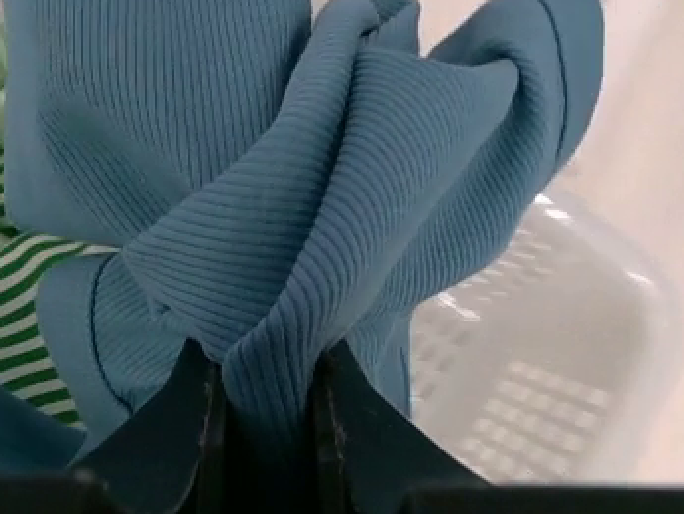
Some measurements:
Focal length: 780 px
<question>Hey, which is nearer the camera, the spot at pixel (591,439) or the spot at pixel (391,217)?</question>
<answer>spot at pixel (391,217)</answer>
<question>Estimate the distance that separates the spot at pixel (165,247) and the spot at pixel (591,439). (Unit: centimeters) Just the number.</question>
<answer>23.1</answer>
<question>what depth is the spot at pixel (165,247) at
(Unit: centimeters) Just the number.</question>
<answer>11.9</answer>
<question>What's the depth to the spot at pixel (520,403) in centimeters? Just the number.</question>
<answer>35.0</answer>
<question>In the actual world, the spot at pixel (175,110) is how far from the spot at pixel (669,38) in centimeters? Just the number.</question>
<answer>37.7</answer>
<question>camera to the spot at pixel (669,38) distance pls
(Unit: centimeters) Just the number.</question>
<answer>43.0</answer>
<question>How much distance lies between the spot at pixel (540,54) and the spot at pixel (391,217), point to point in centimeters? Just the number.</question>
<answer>4.7</answer>
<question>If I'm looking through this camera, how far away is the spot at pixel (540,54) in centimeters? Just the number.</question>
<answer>13.9</answer>
